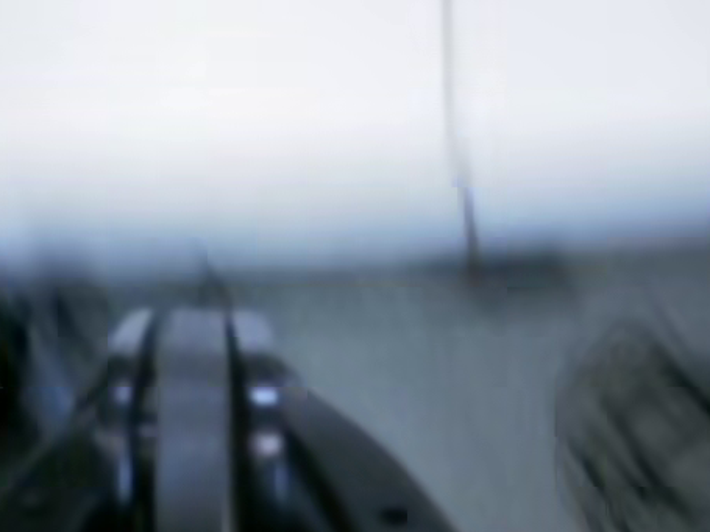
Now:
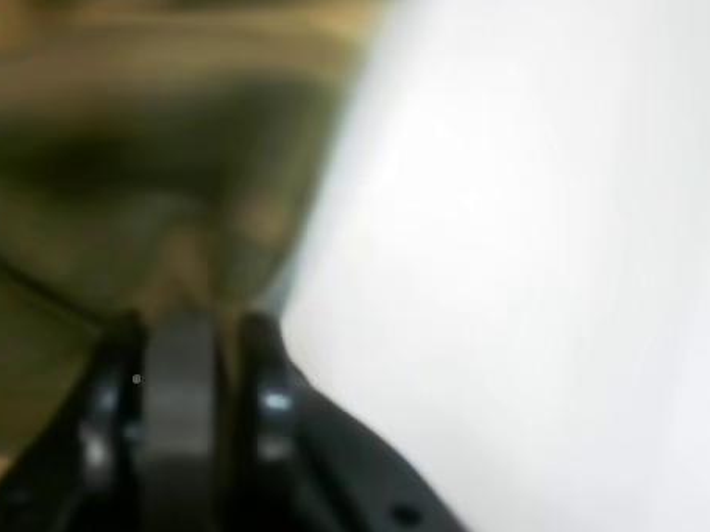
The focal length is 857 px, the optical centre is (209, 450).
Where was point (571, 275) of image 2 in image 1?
out of view
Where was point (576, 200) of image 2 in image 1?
out of view
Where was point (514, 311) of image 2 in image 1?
out of view
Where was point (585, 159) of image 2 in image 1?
out of view
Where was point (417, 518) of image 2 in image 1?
on the gripper
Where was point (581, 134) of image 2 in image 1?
out of view
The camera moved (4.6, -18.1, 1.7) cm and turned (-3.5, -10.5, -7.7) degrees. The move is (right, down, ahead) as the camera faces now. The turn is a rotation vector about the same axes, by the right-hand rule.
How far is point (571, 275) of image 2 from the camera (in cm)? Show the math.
Match in image 1: out of view, so can't triangulate
Depth by eye: about 10.8 cm
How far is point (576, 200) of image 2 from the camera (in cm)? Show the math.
Match in image 1: out of view, so can't triangulate
Depth by eye: about 10.6 cm
